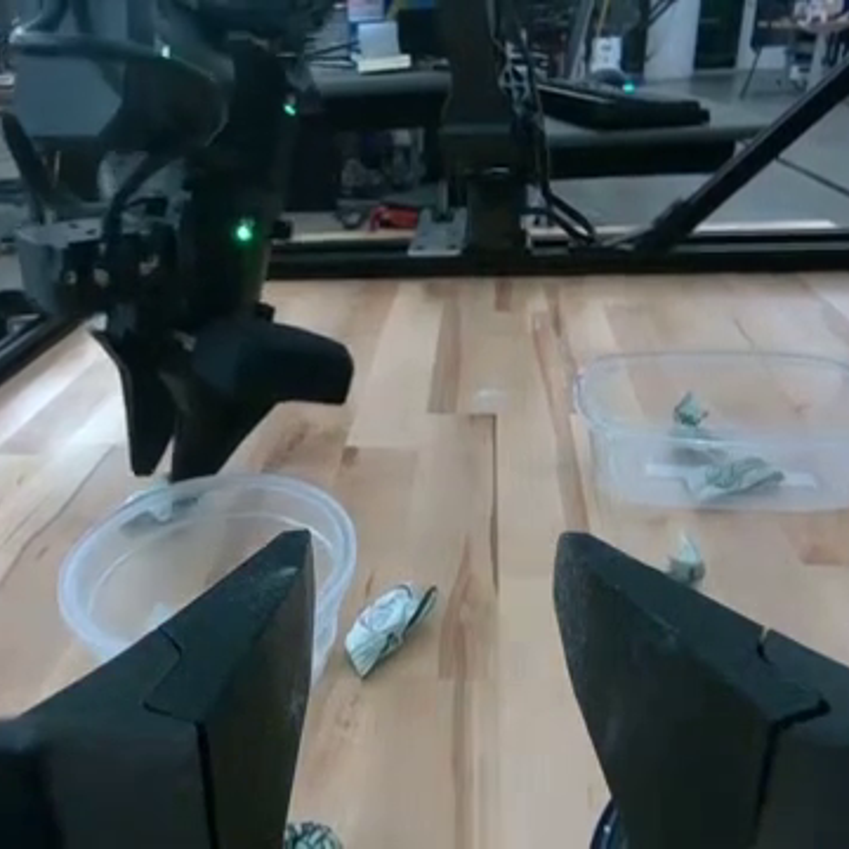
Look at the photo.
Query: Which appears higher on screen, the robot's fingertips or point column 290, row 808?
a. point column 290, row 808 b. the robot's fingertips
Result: b. the robot's fingertips
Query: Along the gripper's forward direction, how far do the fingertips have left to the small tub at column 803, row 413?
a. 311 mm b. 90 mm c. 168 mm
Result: a. 311 mm
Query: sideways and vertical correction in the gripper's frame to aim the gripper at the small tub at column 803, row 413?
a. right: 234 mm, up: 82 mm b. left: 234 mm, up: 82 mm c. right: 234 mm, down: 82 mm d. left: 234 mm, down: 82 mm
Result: c. right: 234 mm, down: 82 mm
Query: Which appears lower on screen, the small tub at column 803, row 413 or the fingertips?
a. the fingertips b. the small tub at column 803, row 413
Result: a. the fingertips
